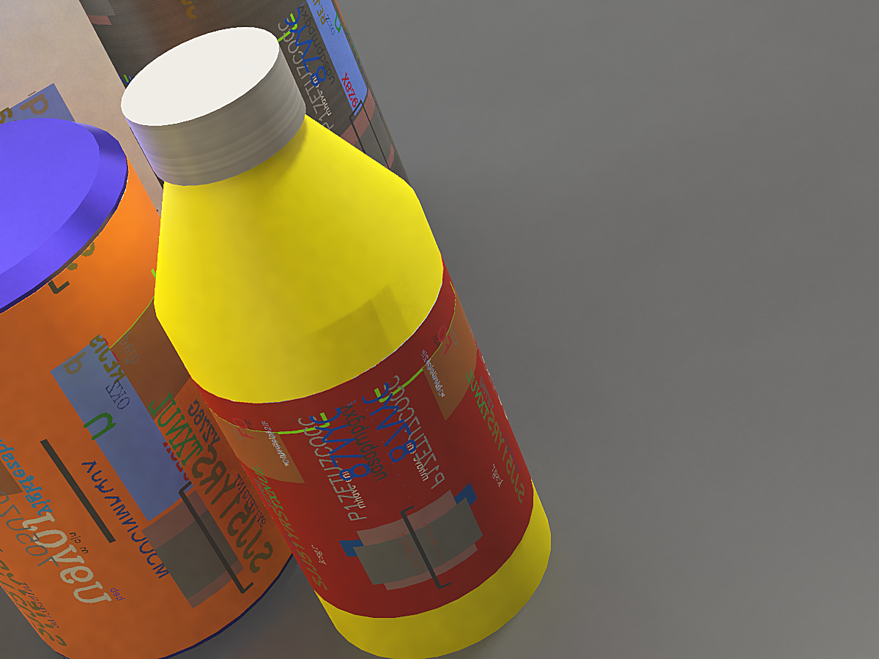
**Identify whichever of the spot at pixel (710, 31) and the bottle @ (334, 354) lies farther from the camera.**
The spot at pixel (710, 31)

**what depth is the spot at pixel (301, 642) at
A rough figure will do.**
Approx. 34 centimeters

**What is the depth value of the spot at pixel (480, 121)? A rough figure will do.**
Approx. 48 centimeters

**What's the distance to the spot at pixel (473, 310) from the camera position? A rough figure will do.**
Approx. 41 centimeters

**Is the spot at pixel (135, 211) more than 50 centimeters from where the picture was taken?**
No

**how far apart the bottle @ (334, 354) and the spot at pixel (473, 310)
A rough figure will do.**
Approx. 14 centimeters

